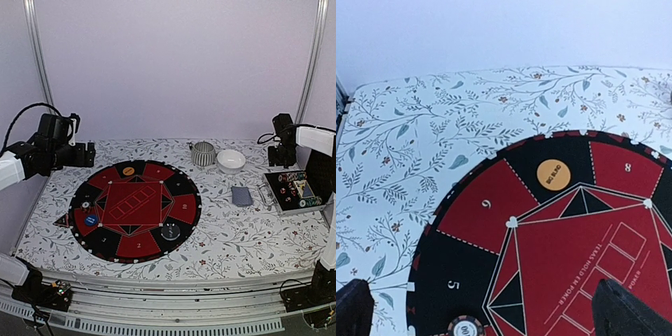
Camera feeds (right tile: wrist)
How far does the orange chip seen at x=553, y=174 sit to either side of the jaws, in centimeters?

Roughly 10.1 centimeters right for the orange chip seen at x=553, y=174.

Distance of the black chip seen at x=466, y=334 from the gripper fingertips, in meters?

About 0.218 meters from the black chip seen at x=466, y=334.

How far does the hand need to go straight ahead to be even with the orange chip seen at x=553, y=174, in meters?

0.269 meters forward.

